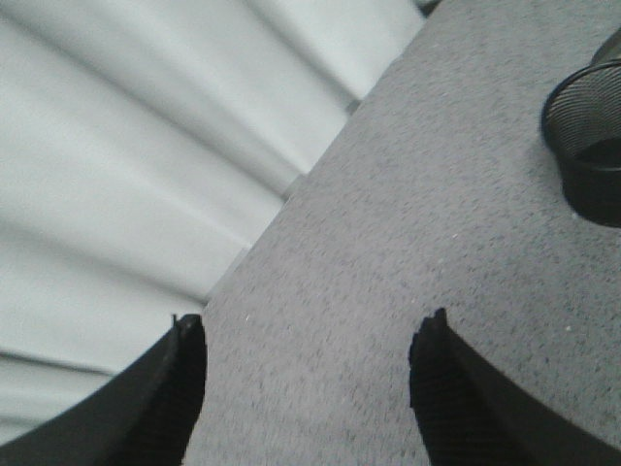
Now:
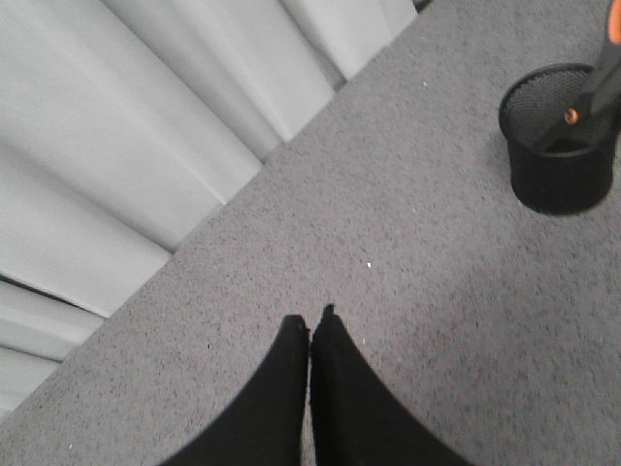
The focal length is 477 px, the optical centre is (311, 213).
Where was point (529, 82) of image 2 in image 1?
[568, 84]
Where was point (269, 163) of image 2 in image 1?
[290, 199]
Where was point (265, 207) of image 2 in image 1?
[292, 247]
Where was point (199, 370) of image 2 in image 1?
[245, 435]
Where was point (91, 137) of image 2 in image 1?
[103, 205]
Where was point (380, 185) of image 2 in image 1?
[413, 211]
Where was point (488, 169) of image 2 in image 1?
[531, 180]
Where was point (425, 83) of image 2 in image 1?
[445, 94]
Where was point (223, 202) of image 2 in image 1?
[249, 246]
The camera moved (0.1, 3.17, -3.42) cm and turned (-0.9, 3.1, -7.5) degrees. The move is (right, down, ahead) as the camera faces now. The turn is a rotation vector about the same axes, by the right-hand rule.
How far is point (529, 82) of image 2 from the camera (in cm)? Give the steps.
Same point in image 1: (568, 84)
Lens distortion: small
Corrected for the turn = (568, 84) rotated by (0.9, -3.1, 7.5) degrees = (551, 112)
Shift in y = 112 − 82 = 30 px
Pixels from centre = 112 − 213 = -101 px
Depth = (focal length × move down − pixels from centre × move ahead) ÷ shift = (477 × 3.17 − (-101) × (-3.42)) ÷ 30 = (1512.09 − 345.42) ÷ 30 = 1166.67 ÷ 30 = 38.9 cm
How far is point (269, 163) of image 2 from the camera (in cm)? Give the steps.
Same point in image 1: (290, 199)
Lens distortion: small
Corrected for the turn = (290, 199) rotated by (0.9, -3.1, 7.5) degrees = (267, 187)
Shift in y = 187 − 163 = 24 px
Pixels from centre = 187 − 213 = -26 px
Depth = (focal length × move down − pixels from centre × move ahead) ÷ shift = (477 × 3.17 − (-26) × (-3.42)) ÷ 24 = (1512.09 − 88.92) ÷ 24 = 1423.17 ÷ 24 = 59.3 cm
